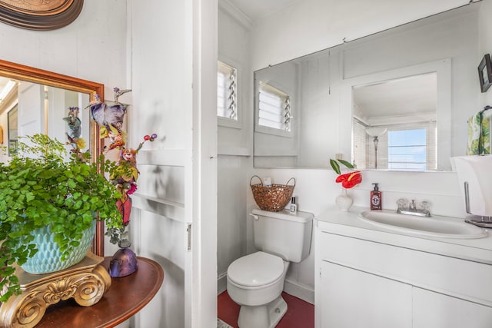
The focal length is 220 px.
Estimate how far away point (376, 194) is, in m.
1.51
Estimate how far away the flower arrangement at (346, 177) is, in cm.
153.9
